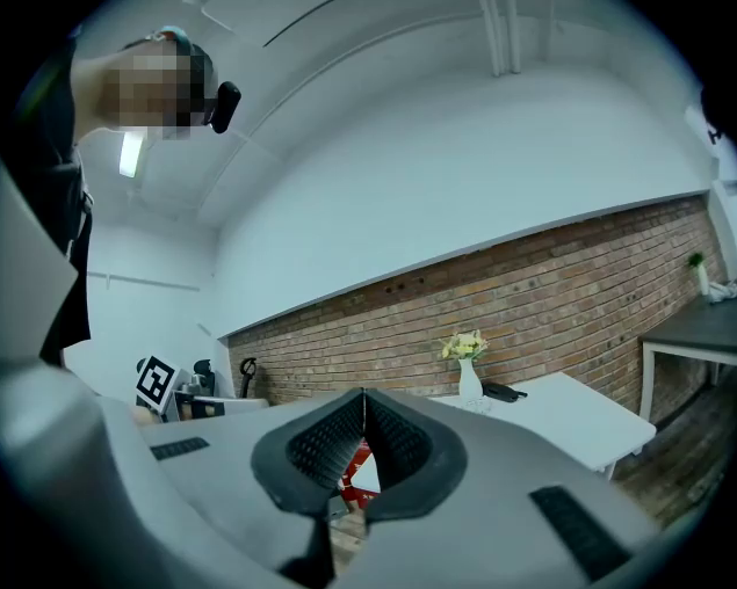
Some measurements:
Which one is closer up, the surface at (269, 307) or the surface at (208, 328)? Tell me briefly.
The surface at (269, 307) is closer to the camera.
Estimate, in the real 3D scene, the distance from the surface at (210, 344) to the surface at (233, 257). Answer in cm. Tell me briefly.
I'd say 115 cm.
Depth to the surface at (298, 364), please. Answer in cm. Tell me briefly.
That's 124 cm.
